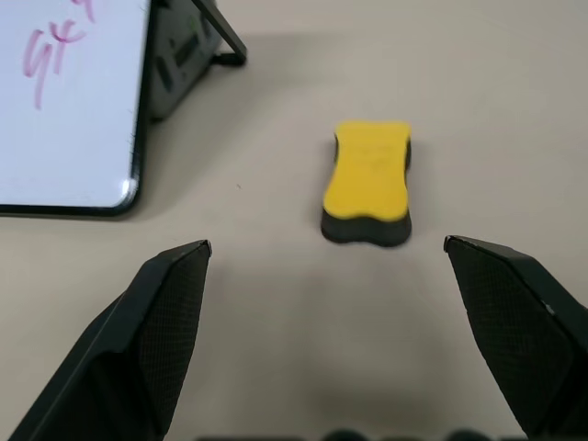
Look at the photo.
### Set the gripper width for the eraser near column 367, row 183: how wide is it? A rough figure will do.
I'd estimate 3 centimeters.

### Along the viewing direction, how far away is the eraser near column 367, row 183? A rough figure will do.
About 14 centimeters.

